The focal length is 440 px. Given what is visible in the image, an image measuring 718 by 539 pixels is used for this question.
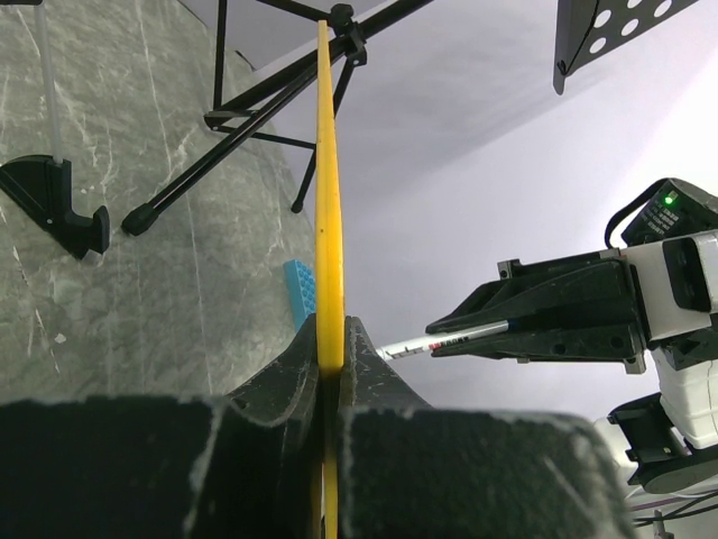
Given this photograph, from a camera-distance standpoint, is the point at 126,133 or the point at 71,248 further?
the point at 126,133

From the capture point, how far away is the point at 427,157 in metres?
0.824

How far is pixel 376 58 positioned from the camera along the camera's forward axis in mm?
836

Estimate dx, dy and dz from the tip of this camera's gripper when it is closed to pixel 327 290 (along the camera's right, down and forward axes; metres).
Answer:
(-0.001, -0.013, -0.042)

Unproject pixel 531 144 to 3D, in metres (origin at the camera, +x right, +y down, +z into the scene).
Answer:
(0.312, -0.230, 0.785)

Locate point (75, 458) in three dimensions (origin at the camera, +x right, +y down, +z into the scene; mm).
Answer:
(-20, 14, 32)

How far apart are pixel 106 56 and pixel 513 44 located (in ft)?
2.199

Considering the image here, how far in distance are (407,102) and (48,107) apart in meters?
0.633

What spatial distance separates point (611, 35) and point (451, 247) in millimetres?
398

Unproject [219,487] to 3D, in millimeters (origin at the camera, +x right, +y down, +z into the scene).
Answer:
(-12, 18, 37)

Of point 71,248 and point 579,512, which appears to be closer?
point 579,512

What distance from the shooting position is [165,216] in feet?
1.354

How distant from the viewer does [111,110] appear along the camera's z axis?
1.299ft

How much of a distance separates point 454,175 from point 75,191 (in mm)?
640

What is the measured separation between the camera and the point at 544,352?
279mm

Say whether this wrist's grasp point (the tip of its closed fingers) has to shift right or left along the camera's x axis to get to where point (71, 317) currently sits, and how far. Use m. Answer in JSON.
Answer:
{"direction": "left", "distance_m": 0.177}

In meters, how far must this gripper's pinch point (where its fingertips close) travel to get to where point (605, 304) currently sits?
0.199

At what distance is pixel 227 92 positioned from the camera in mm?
688

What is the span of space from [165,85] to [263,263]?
0.238 meters

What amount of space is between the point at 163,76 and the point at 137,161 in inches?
6.55

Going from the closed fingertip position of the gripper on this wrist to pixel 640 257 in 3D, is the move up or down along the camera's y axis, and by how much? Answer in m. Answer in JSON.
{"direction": "up", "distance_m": 0.027}

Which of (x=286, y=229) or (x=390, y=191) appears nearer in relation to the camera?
(x=286, y=229)

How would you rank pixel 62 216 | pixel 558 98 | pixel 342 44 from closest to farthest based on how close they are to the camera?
1. pixel 62 216
2. pixel 342 44
3. pixel 558 98

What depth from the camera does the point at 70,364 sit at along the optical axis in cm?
26.5

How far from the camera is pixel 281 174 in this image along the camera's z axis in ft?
2.583

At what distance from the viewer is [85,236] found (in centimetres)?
28.9

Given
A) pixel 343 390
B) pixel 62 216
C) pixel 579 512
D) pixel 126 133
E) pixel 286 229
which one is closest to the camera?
pixel 579 512
